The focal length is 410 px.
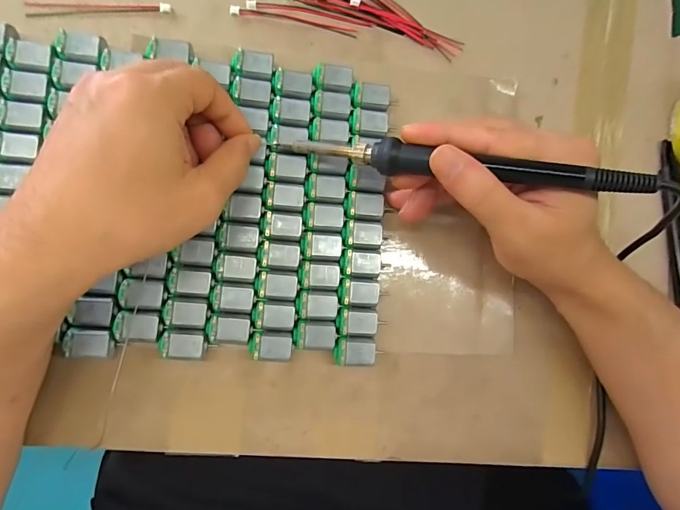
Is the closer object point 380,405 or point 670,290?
point 380,405

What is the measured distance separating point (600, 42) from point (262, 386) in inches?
14.52

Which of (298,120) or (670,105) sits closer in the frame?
(298,120)

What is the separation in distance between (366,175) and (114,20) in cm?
19.9

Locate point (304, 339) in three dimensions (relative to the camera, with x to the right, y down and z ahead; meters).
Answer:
(-0.023, 0.054, 0.264)

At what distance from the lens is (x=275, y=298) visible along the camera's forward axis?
264mm

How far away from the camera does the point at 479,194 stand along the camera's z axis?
208 mm

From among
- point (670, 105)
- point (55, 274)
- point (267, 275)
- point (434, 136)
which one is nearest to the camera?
point (55, 274)

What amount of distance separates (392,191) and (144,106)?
159mm

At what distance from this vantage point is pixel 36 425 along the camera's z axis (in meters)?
0.253

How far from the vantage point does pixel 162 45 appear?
266 mm

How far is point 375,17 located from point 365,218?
5.98 inches

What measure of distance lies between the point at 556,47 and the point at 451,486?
1.494 ft

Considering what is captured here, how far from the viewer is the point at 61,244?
0.585ft

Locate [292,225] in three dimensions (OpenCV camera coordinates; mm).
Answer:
(-31, -19, 270)

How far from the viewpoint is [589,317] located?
0.256 m

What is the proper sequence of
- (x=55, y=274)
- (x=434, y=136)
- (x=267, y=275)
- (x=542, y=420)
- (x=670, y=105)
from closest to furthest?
(x=55, y=274), (x=434, y=136), (x=267, y=275), (x=542, y=420), (x=670, y=105)

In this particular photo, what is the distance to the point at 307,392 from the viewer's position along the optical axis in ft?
0.909

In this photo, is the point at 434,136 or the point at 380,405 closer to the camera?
the point at 434,136

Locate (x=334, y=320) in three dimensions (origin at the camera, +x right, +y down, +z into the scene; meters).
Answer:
(-0.003, 0.043, 0.269)

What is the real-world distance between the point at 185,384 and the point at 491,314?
213mm

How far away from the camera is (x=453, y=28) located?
30.7 centimetres

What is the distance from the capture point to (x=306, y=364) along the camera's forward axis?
279mm
